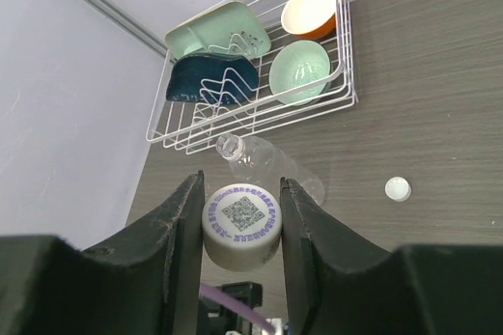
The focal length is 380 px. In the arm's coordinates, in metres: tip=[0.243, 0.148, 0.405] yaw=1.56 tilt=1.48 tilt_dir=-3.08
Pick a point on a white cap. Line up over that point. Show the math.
White cap: at (243, 224)
Where the gripper would land: (244, 187)
Offset right in the picture ≈ 0.006 m
Offset up in the picture ≈ -0.020 m
Picture right, in the arm's axes = (cos(yaw), sin(yaw)) = (cos(1.56), sin(1.56)) = (0.011, 1.000)
Picture up, in the arm's axes = (-sin(yaw), cos(yaw)) = (-1.000, 0.011)
Move = offset right × picture right + offset up × picture up = 0.006 × (0.011, 1.000) + (-0.020) × (-1.000, 0.011) = (0.020, 0.006) m
Goal = tip + move = (0.243, 0.148) + (0.020, 0.006) = (0.263, 0.154) m
Distance to move = √(0.020² + 0.006²) = 0.021 m
Lined up before moving (within 0.02 m)? 0.021 ≥ 0.02, so no
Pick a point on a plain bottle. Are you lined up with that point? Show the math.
Plain bottle: at (265, 164)
Where the gripper would land: (244, 187)
Offset right in the picture ≈ -0.157 m (measured parallel to the ground, though from here the point appears right of the landing spot)
Offset up in the picture ≈ 0.168 m
Picture right, in the arm's axes = (cos(yaw), sin(yaw)) = (cos(1.56), sin(1.56)) = (0.011, 1.000)
Picture up, in the arm's axes = (-sin(yaw), cos(yaw)) = (-1.000, 0.011)
Move = offset right × picture right + offset up × picture up = -0.157 × (0.011, 1.000) + 0.168 × (-1.000, 0.011) = (-0.170, -0.155) m
Goal = tip + move = (0.243, 0.148) + (-0.170, -0.155) = (0.073, -0.007) m
Distance to move = √((-0.170)² + (-0.155)²) = 0.230 m
Lined up (within 0.02 m)? 0.230 ≥ 0.02, so no
